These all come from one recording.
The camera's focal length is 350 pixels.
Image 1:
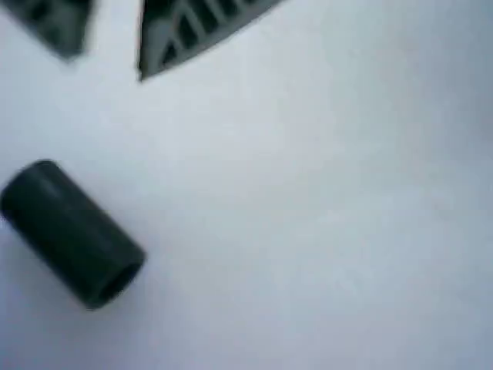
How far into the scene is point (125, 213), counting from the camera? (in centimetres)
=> 20.7 centimetres
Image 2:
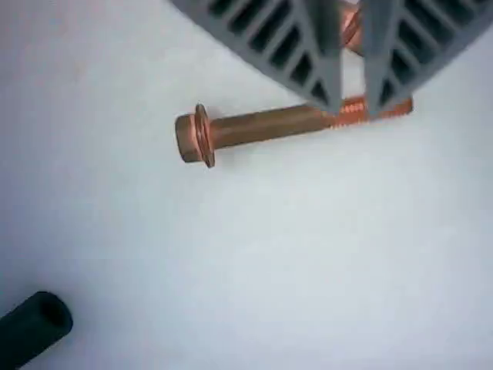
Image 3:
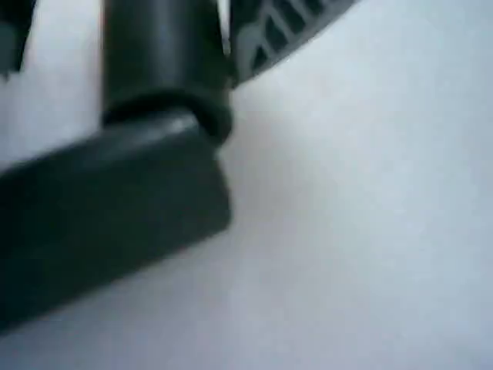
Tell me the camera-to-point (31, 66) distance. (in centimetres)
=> 12.2 centimetres
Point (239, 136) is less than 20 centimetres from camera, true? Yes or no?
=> Yes
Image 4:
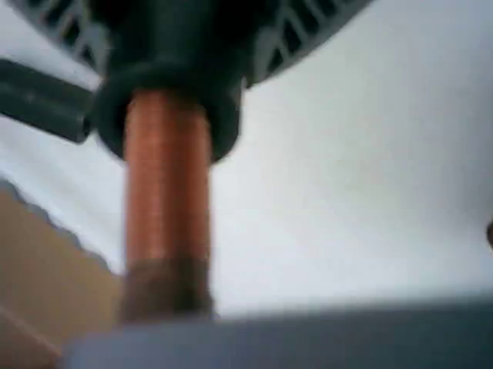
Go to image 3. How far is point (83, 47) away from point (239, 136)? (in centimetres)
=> 6.0 centimetres
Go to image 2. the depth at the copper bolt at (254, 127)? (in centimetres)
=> 25.8 centimetres
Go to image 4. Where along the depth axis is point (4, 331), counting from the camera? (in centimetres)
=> 16.5 centimetres
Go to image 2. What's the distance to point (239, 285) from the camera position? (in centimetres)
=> 24.0 centimetres
